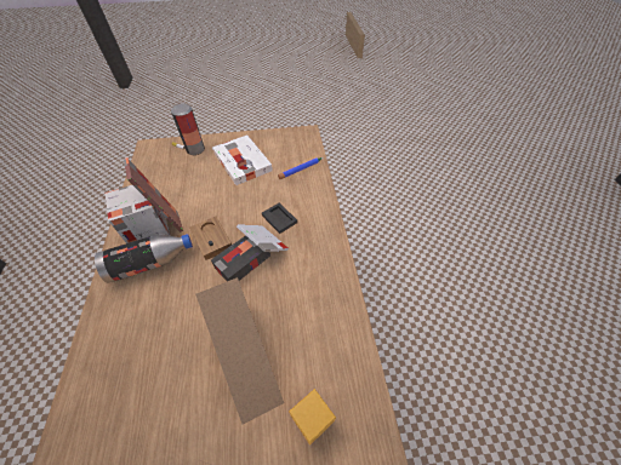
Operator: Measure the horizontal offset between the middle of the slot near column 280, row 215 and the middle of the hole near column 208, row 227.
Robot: approx. 0.169m
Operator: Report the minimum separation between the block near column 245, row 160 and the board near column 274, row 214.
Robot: approx. 0.124m
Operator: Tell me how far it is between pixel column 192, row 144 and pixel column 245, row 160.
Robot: approx. 0.158m
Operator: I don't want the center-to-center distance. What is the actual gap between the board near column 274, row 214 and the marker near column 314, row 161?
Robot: approx. 0.089m
